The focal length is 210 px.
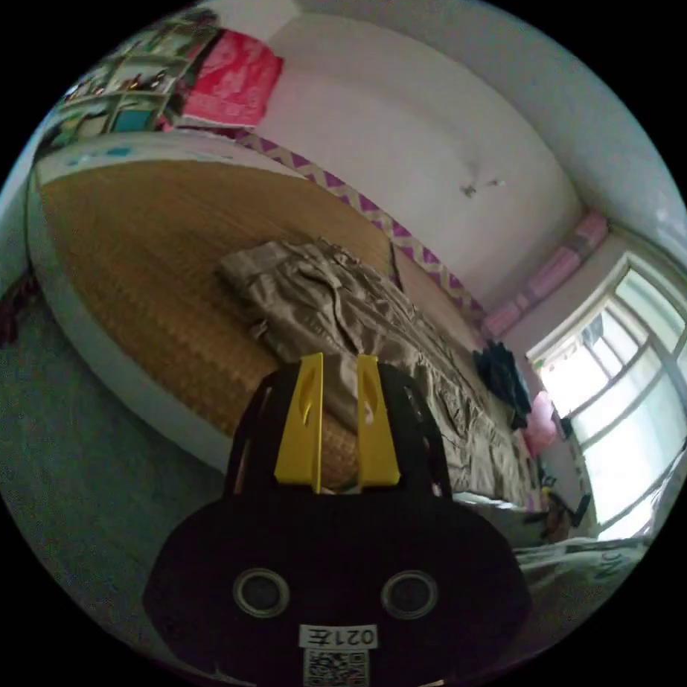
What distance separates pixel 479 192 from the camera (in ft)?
4.857

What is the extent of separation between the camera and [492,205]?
151.7cm

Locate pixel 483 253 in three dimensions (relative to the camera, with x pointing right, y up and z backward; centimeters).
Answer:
(149.6, 98.6, -184.3)

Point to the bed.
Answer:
(146, 236)

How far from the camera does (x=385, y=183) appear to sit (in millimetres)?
1625

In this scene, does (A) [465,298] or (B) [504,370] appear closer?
(B) [504,370]

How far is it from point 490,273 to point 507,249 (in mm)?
350

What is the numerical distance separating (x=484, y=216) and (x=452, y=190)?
437 millimetres

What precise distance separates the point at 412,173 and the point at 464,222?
700mm

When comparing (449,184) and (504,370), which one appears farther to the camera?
(449,184)

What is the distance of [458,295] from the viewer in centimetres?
217.7

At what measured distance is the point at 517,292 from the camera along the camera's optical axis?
1.934 meters

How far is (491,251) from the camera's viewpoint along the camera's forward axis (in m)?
1.801

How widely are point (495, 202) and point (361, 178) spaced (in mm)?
1356

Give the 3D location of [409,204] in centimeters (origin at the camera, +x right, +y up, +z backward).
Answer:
(63.3, 135.0, -171.8)

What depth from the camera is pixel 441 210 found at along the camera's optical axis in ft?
5.546

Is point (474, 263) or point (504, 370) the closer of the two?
point (504, 370)

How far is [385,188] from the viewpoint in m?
1.657
